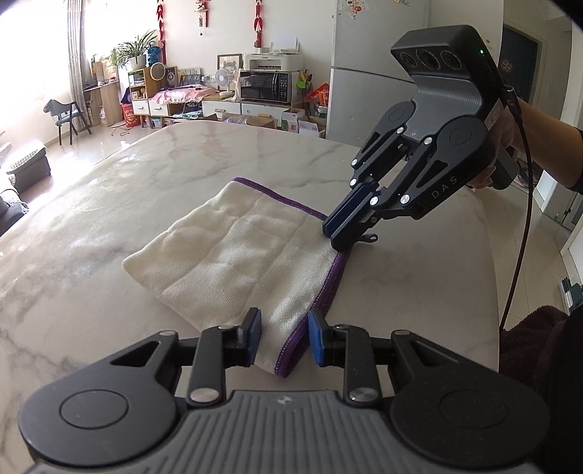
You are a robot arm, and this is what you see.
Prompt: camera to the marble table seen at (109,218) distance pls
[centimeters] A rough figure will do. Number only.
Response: 21

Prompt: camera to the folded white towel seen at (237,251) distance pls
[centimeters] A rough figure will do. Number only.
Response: 17

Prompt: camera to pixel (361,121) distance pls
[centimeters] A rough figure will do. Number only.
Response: 146

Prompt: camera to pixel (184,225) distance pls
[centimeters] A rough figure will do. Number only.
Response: 17

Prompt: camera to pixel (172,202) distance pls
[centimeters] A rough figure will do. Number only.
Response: 23

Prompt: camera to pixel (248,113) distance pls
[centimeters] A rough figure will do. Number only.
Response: 205

